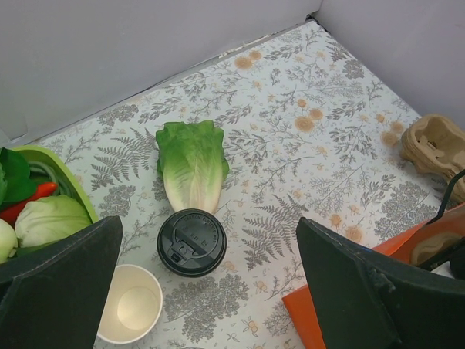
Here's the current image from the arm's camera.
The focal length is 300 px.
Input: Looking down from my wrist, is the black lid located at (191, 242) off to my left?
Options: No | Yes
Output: Yes
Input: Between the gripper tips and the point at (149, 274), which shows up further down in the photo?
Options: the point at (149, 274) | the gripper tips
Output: the point at (149, 274)
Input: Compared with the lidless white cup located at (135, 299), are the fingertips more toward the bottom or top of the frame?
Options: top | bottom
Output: top
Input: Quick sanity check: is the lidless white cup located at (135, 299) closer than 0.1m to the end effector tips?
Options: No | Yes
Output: No
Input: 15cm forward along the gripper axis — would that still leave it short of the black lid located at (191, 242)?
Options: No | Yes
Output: No
